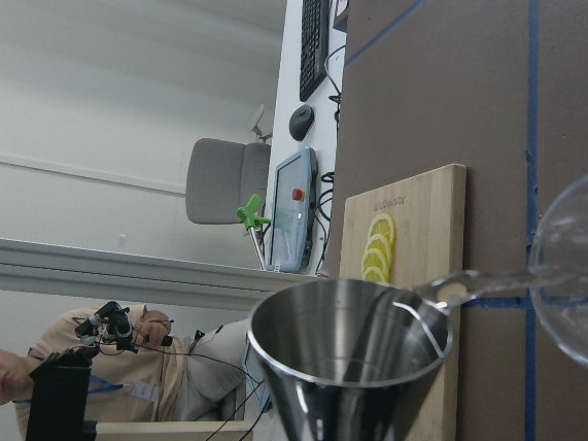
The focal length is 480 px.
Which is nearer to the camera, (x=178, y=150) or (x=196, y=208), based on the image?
(x=196, y=208)

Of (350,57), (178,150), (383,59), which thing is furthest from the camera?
(178,150)

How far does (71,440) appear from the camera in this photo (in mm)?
1137

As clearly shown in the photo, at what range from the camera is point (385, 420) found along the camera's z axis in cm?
16.3

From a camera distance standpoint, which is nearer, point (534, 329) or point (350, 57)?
point (534, 329)

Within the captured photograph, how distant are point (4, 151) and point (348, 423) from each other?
2.712m

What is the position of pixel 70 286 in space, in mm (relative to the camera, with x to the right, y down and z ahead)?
(-282, 84, 610)

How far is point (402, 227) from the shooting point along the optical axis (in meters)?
0.562

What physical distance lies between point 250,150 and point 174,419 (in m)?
1.274

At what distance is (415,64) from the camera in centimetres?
61.9

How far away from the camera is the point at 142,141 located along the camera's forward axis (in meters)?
2.666

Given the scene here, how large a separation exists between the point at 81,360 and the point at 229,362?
482 millimetres

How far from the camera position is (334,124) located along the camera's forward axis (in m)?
1.092

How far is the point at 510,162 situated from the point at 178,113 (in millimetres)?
2538

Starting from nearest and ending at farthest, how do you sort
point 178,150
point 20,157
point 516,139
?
1. point 516,139
2. point 20,157
3. point 178,150

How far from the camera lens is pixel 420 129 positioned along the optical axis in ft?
1.924

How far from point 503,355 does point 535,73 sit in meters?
0.255

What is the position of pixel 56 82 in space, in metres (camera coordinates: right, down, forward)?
(-1.250, -0.723, 2.550)

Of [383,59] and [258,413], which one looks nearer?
[383,59]

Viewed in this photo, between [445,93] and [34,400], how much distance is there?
111.9 centimetres

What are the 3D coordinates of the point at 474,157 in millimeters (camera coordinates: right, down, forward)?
(185, -65, 489)

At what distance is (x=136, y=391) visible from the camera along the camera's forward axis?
162.6 centimetres

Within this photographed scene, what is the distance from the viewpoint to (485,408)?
42.4cm
